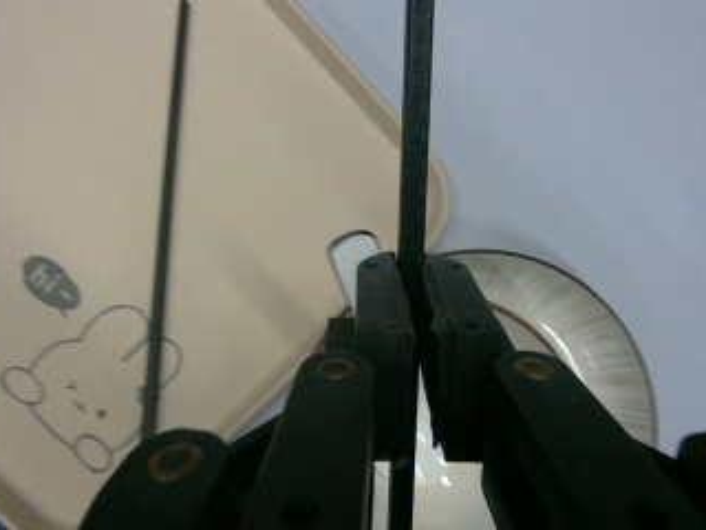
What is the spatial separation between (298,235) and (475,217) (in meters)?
0.095

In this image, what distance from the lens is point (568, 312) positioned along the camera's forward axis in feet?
0.796

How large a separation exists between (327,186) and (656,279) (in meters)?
0.193

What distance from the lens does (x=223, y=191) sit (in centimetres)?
24.4

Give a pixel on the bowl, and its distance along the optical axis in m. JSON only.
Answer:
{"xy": [583, 332], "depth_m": 0.244}

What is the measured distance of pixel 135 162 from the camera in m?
0.240

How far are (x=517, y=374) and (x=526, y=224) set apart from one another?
0.205 meters

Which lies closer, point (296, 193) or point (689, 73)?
point (296, 193)

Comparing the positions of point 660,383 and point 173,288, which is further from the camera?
point 660,383

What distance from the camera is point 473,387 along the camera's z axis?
0.077m

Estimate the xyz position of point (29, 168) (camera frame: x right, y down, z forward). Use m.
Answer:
(-0.157, -0.047, 0.236)

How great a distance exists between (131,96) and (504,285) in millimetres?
209

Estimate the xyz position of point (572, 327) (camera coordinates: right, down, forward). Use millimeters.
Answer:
(114, 33, 246)

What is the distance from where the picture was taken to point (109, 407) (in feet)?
0.786

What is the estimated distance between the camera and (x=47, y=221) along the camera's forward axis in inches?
9.31

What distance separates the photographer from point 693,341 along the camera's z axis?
26.9 cm

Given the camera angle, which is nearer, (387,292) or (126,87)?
(387,292)

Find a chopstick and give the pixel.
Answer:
(413, 133)

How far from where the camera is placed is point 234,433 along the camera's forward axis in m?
0.243
